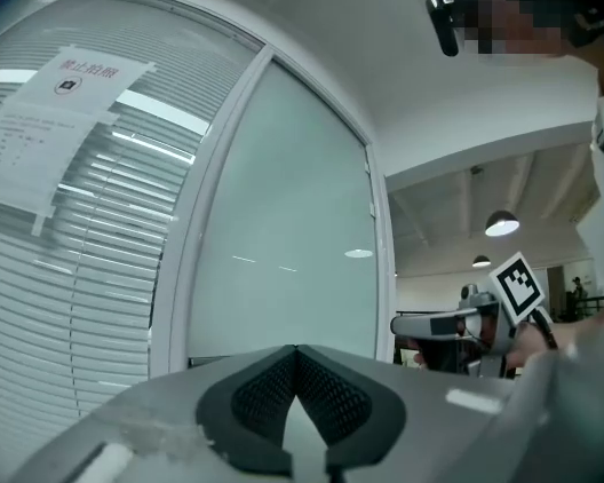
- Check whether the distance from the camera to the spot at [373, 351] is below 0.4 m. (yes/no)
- no
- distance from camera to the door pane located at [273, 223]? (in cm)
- 48.6 cm
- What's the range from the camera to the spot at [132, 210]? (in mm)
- 223 mm
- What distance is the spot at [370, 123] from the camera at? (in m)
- 1.331 m
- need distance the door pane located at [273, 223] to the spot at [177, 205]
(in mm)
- 258 mm
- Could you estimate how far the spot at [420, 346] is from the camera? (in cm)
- 19.4 cm
